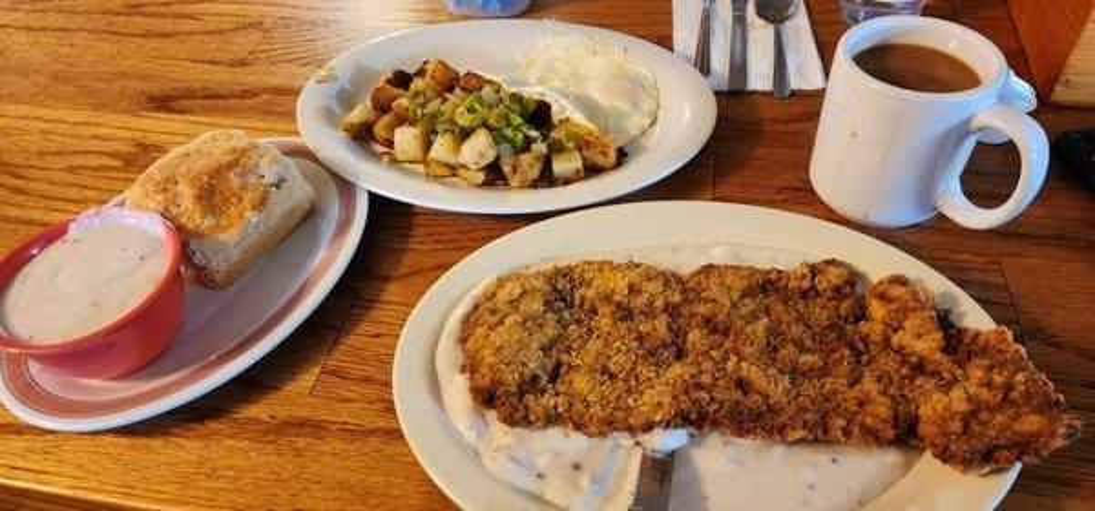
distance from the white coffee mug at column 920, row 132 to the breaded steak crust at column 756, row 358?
Just about 5.2 inches.
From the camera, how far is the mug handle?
That's 18.7 inches.
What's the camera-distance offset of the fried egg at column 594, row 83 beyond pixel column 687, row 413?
Around 7.5 inches deeper.
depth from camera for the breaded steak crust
It's 17.7 inches away.
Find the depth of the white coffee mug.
Roughly 19.3 inches from the viewpoint.
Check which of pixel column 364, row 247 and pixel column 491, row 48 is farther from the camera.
Pixel column 491, row 48 is farther.
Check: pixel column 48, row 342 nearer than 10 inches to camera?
No
